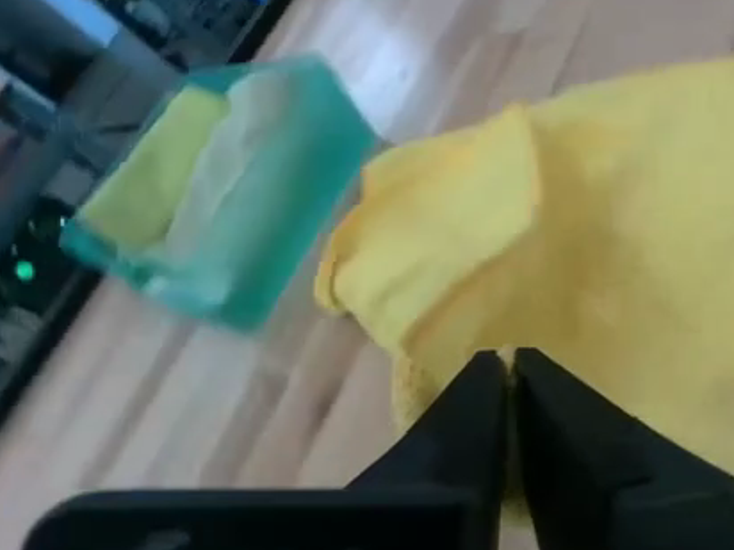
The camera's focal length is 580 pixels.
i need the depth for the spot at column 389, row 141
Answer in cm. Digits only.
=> 39.8
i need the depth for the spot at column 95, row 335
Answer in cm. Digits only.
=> 55.9
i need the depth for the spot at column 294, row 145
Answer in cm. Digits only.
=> 37.6
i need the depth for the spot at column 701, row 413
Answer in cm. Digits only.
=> 17.9
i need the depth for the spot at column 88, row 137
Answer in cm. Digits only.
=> 323.0
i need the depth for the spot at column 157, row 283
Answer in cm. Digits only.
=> 39.2
